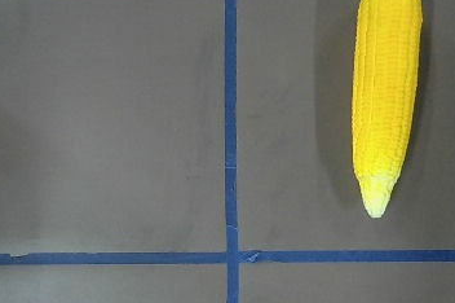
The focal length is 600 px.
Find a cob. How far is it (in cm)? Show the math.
Position in the image: (389, 16)
Edge pixels: (353, 95), (414, 100)
Size in pixels = sqrt((414 - 353)^2 + (100 - 95)^2) = 61 px
True size: about 4.6 cm
Distance = focal length * true size / size in pixels = 600 * 4.6 / 61 = 45.2 cm
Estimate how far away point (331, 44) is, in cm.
50.6
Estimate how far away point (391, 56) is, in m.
0.461
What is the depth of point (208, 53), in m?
0.506
